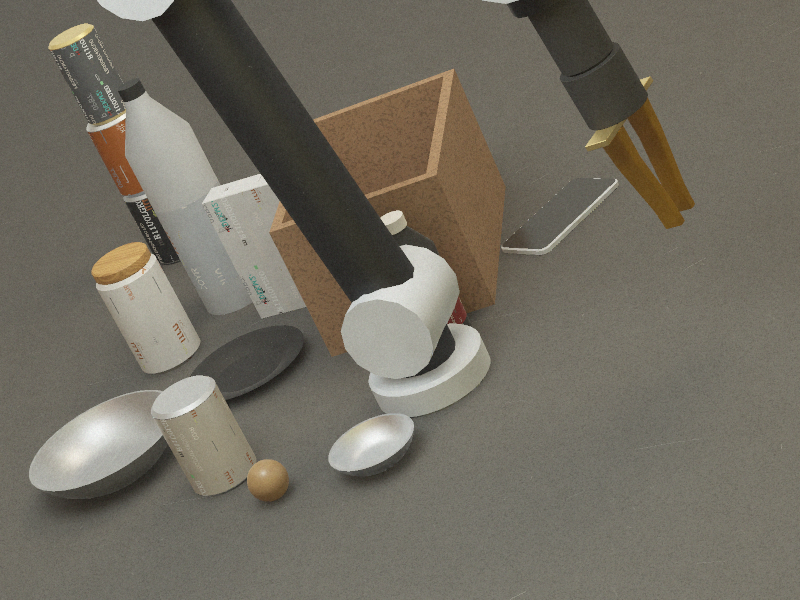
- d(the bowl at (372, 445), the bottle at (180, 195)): 0.52 m
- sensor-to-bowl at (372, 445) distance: 1.89 m
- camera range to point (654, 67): 2.45 m
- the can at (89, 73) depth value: 2.42 m
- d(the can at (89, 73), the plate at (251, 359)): 0.50 m
